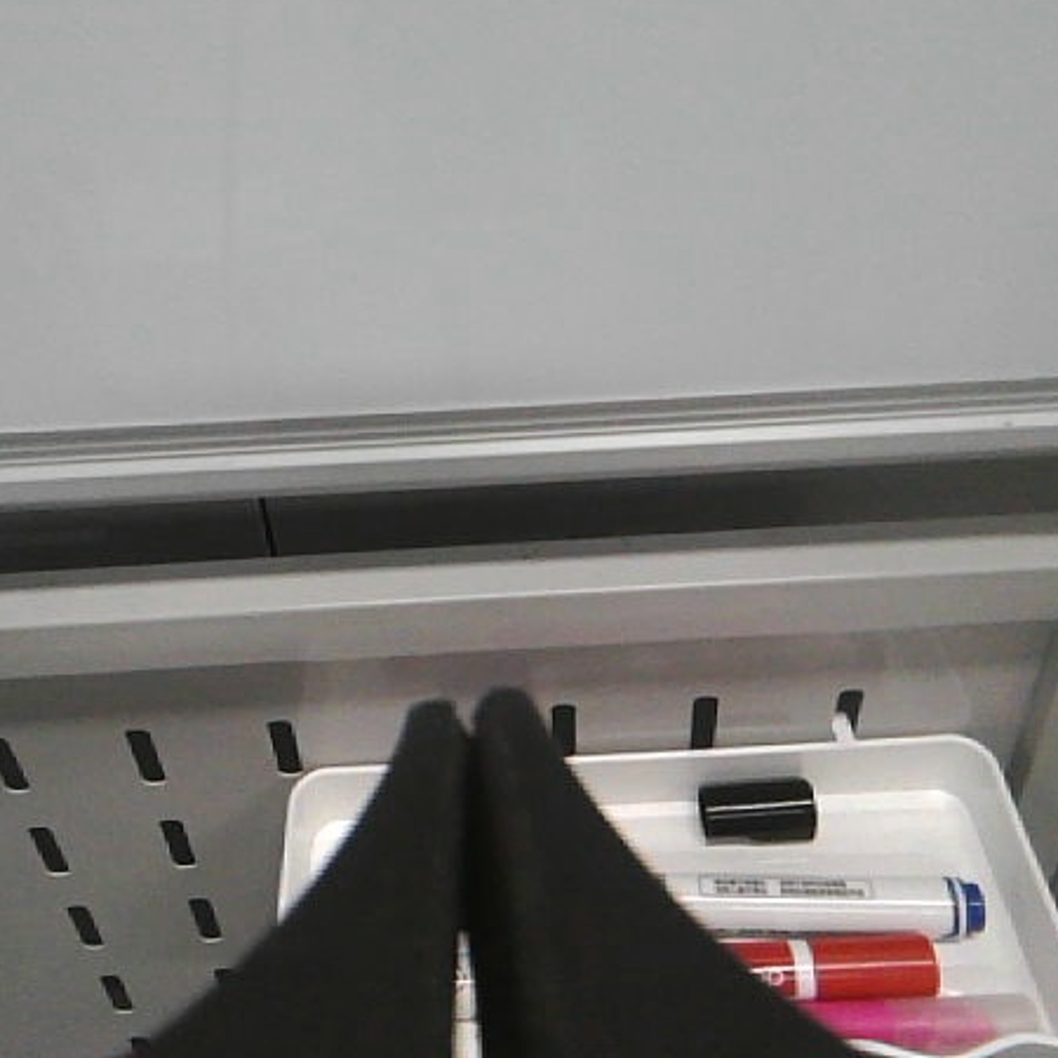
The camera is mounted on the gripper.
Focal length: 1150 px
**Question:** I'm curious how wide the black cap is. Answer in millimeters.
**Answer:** 18 mm

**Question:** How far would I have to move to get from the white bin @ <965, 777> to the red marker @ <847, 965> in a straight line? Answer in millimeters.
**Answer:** 68 mm

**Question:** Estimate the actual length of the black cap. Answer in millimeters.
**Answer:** 34 mm

